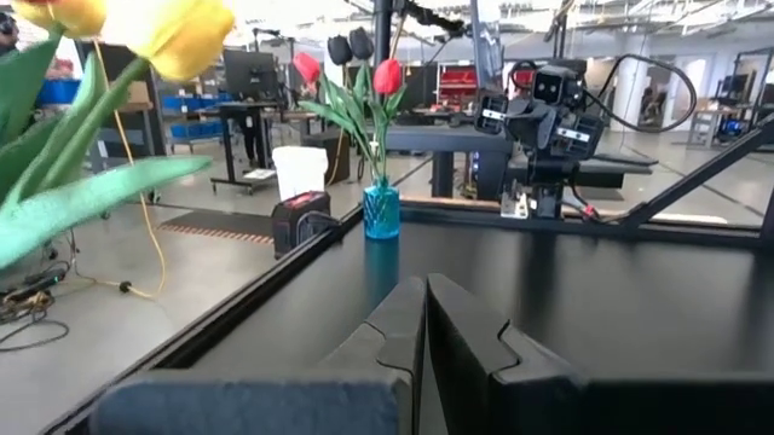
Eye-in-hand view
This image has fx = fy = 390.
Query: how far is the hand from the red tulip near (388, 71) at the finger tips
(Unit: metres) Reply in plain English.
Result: It measures 0.436 m.
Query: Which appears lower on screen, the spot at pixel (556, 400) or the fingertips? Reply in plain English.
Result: The spot at pixel (556, 400) is lower in the shot.
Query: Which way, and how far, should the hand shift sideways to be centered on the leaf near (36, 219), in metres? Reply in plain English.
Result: Should be 0.147 m left.
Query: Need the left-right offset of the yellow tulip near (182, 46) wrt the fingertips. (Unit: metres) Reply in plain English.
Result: Maybe 0.104 m left.
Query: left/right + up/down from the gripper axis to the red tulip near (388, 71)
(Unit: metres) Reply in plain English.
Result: It's 0.014 m left and 0.064 m up in the gripper's frame.
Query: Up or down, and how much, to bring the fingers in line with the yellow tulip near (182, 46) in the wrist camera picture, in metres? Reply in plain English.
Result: Approximately 0.070 m up.
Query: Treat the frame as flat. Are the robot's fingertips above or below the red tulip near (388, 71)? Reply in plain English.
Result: The robot's fingertips appear below the red tulip near (388, 71) in the frame.
